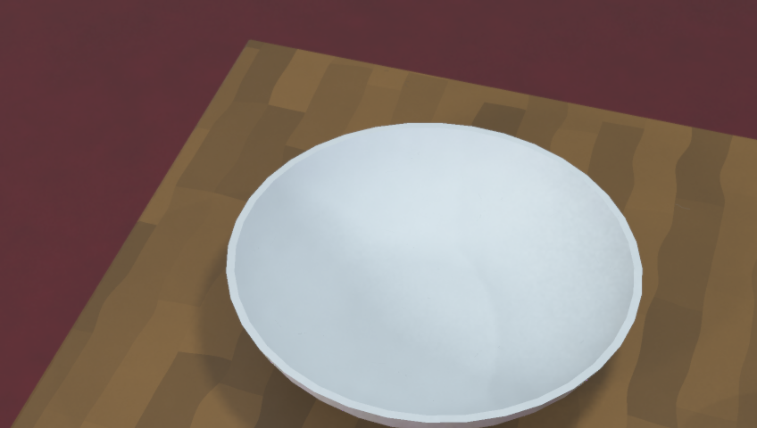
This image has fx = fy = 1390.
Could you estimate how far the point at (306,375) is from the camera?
Approximately 19.8 inches.
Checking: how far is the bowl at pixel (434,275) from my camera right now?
Estimated at 22.1 inches.
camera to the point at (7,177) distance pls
Estimated at 69.2 inches.
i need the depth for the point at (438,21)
Around 79.0 inches.
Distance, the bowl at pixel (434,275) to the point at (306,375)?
Roughly 3.3 inches in a straight line.
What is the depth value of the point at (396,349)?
21.0 inches from the camera.
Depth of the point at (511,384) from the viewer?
The depth is 20.4 inches.
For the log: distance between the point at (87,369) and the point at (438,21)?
60.2 inches
